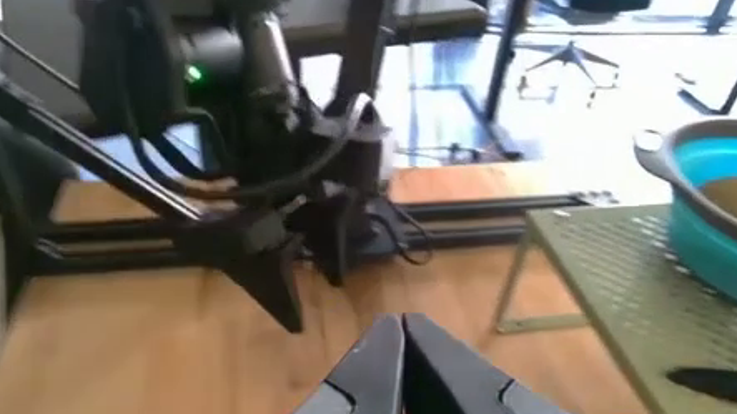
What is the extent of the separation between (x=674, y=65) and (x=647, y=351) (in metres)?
3.878

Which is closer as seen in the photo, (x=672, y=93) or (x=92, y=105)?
(x=92, y=105)

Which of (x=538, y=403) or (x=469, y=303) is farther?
(x=469, y=303)

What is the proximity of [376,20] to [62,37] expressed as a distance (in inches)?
27.27

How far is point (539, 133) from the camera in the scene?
277.9cm

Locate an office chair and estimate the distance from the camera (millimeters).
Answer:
(571, 57), 3299 millimeters

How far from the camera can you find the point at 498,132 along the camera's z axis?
2701 millimetres

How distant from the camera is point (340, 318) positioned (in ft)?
1.850

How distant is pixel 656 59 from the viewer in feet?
12.143

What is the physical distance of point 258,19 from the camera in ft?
1.022

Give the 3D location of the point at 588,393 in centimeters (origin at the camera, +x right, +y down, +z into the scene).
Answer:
(21.2, 18.0, 51.2)

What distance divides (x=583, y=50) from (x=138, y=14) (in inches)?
139.68

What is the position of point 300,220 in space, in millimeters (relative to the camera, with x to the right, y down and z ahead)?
(-54, 11, 421)

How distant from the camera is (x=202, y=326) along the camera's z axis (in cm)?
54.1

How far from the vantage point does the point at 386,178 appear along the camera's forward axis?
34.9 cm

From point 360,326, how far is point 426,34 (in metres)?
0.607

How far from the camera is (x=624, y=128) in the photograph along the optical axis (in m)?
2.891
